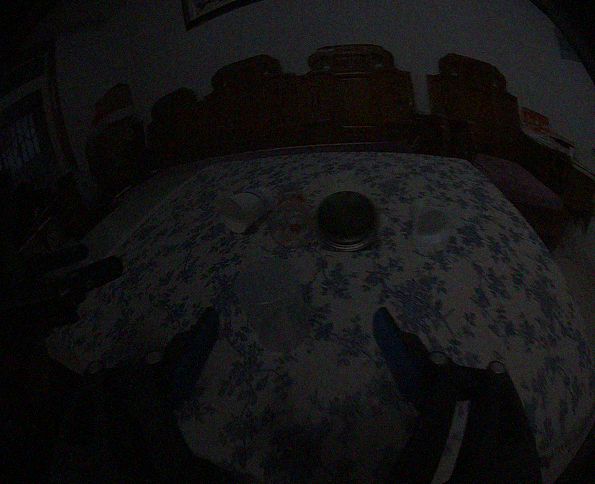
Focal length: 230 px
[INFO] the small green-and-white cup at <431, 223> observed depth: 287 mm
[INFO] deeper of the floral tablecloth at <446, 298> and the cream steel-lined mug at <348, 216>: The cream steel-lined mug
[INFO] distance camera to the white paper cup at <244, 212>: 370 mm
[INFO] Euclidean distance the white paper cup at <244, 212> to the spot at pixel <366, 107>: 1181 mm
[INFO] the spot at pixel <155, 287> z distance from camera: 321 mm
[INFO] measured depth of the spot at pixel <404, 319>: 222 mm
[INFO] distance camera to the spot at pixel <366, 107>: 1105 mm
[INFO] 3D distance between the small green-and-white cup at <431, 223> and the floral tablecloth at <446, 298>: 113 mm
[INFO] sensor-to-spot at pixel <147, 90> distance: 1351 mm
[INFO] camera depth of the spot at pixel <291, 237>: 362 mm
